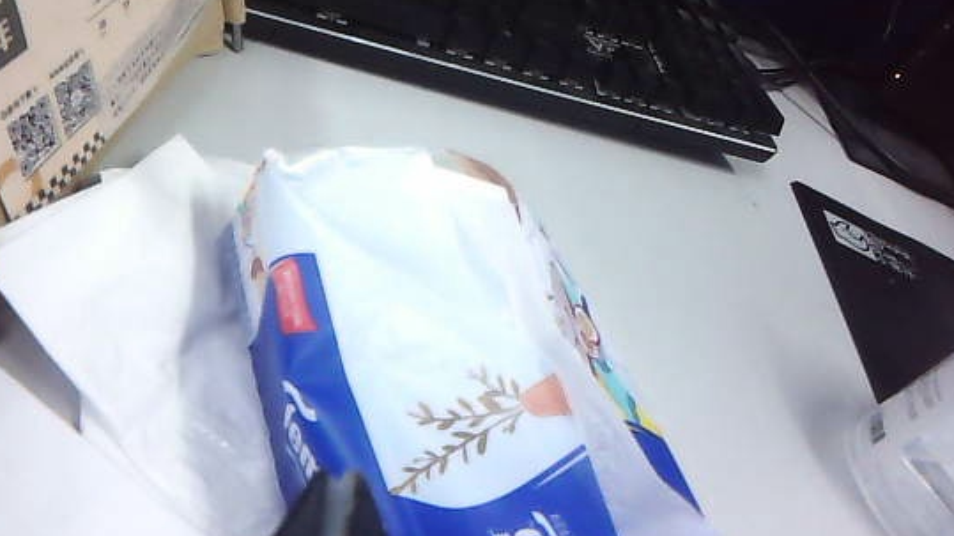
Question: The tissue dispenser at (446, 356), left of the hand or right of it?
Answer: Right, that's it.

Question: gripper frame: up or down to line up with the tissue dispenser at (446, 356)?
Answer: Move the gripper down.

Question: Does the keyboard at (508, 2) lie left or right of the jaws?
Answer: The answer is right.

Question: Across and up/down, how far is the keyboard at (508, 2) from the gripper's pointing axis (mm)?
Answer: Shift 58 mm to the right and 61 mm down.

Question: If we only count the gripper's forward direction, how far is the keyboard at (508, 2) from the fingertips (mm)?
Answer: I'd say 377 mm.

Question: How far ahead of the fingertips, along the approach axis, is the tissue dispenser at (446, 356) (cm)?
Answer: About 9.9 cm.

